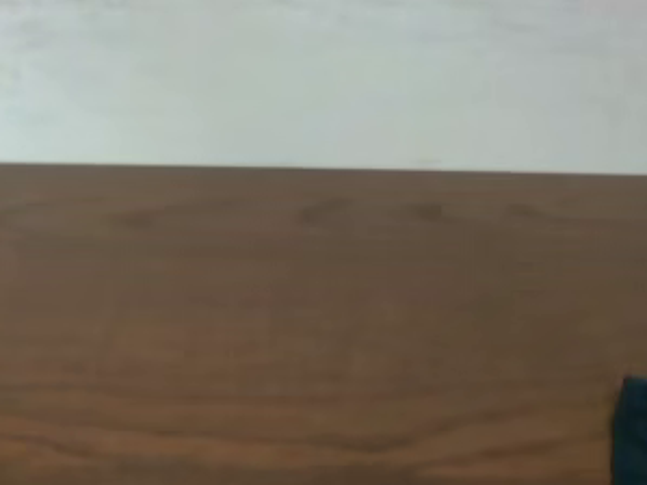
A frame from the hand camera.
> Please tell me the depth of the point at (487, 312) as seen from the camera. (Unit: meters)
0.431 meters
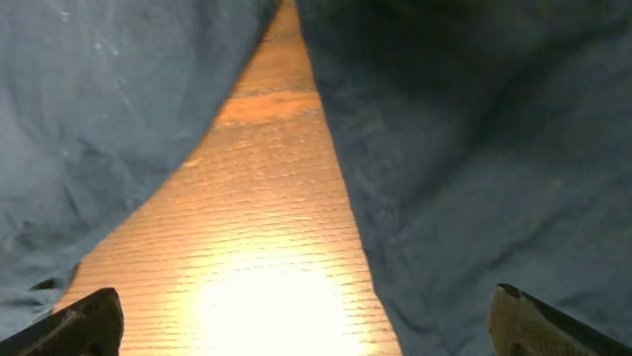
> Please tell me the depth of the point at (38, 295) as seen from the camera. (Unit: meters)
0.248 meters
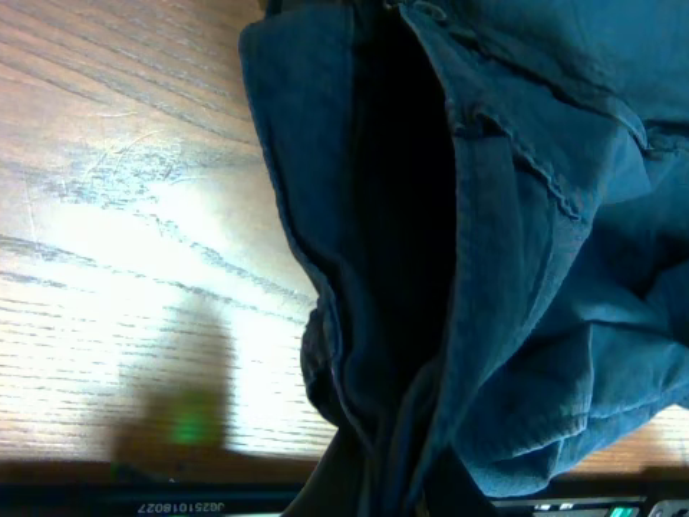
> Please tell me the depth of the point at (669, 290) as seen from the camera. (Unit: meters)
0.278 meters
